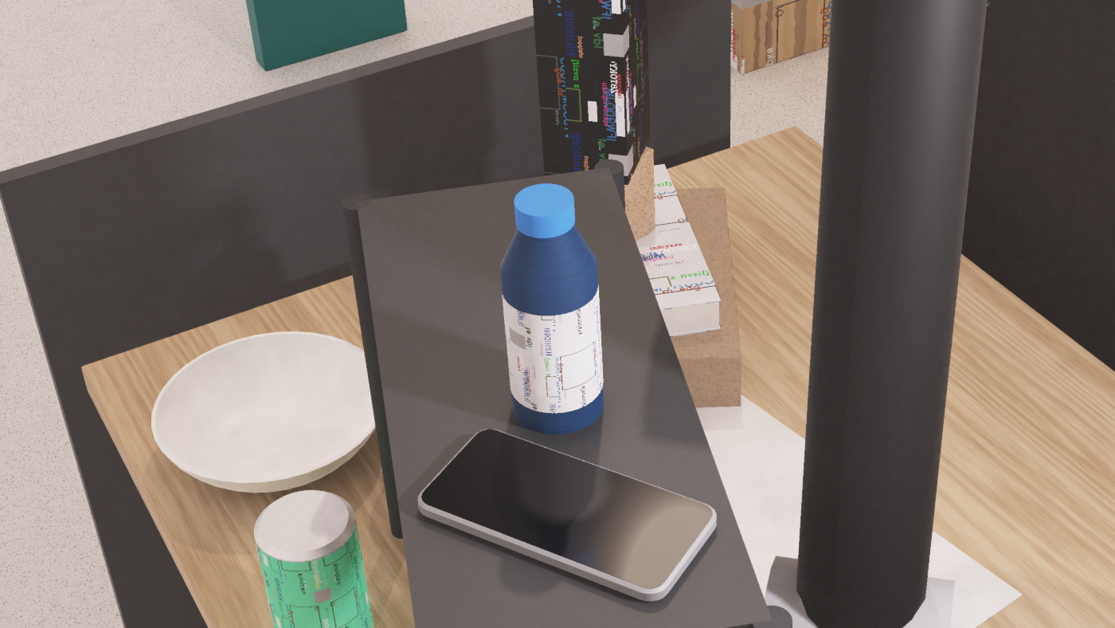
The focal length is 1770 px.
How far does the camera sit from the bottle near (552,315)?
Close to 0.90 m.

How far is it from the bottle near (552,315) over to the bowl near (266,411)?
Around 0.58 m, point to point.

If I'm looking through this camera, how far away is the phone near (569,513)?
About 0.89 m from the camera.

The point at (475,394) — depth?
About 0.98 m.

Taking depth into account, what's the distance between the point at (397,542) and the phone near (569,513)?
Straight line: 0.44 m.

